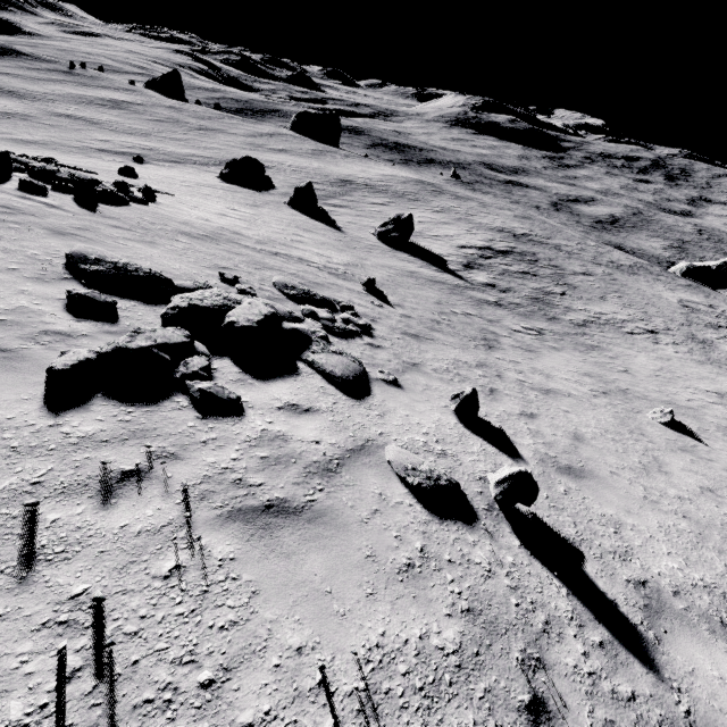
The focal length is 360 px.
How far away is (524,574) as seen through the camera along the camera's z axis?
4254mm

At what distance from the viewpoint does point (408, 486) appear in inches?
189

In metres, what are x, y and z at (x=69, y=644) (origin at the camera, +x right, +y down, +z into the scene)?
(-1.87, 1.79, 2.32)

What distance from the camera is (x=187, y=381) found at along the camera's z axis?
195 inches

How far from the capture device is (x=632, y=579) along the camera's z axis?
488 centimetres

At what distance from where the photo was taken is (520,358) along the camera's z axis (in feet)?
44.0

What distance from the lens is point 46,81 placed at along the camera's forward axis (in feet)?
239

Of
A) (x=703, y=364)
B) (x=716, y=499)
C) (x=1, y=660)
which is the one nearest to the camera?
(x=1, y=660)

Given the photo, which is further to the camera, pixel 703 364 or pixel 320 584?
pixel 703 364

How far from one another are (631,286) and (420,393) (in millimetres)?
32306

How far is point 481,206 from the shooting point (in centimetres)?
4972

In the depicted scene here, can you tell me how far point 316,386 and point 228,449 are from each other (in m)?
2.33

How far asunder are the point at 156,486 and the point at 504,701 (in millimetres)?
3575

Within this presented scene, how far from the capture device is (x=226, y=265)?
10938 millimetres

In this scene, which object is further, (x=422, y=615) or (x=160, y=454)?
(x=160, y=454)

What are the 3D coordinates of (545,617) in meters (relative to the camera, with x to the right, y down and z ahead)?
(1.93, 2.68, 3.84)

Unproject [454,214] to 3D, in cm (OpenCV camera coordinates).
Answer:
(1013, -1655, 4028)

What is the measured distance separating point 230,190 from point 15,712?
34359 mm

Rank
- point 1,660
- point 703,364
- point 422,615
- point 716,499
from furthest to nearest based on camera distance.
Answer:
point 703,364
point 716,499
point 422,615
point 1,660

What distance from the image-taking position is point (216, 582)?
2.93 meters

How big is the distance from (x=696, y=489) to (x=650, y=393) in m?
7.25

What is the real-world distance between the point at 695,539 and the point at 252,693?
759cm

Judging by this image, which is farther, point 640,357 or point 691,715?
point 640,357
